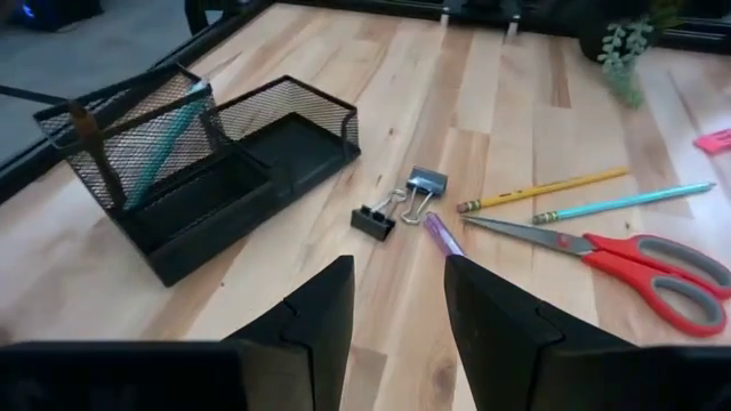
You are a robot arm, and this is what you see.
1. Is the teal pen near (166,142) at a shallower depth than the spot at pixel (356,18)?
yep
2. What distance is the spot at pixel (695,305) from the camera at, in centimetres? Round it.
26 cm
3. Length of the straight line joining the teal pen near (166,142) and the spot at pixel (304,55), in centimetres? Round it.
32 cm
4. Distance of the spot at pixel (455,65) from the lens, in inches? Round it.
20 in
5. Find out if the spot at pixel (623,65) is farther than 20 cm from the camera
yep
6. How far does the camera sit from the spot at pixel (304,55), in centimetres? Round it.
52 cm
